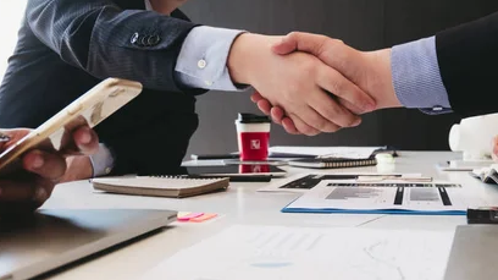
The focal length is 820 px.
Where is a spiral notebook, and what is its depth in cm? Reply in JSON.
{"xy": [160, 186], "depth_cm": 110.7}
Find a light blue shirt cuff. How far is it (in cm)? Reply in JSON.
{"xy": [419, 77], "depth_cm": 92.8}
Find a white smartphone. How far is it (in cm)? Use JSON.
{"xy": [76, 116], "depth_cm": 75.0}
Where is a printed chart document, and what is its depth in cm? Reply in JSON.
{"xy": [322, 279], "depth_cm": 67.9}
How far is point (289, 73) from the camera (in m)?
1.019
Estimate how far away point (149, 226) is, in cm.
83.1
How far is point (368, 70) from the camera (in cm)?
99.7
